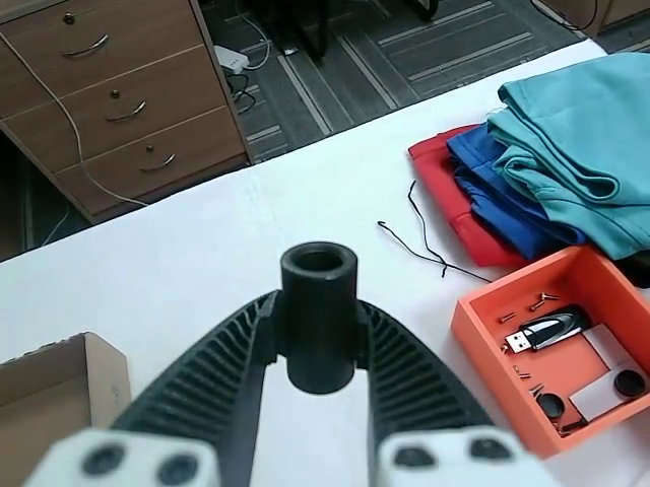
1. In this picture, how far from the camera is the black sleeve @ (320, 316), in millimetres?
Approximately 123 millimeters.
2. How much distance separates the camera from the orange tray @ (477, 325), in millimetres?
Its depth is about 283 millimeters.
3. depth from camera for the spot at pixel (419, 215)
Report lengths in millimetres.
388 millimeters, roughly.
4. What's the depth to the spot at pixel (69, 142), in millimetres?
The depth is 1099 millimeters.
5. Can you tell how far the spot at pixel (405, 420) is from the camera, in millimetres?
Its depth is about 87 millimeters.
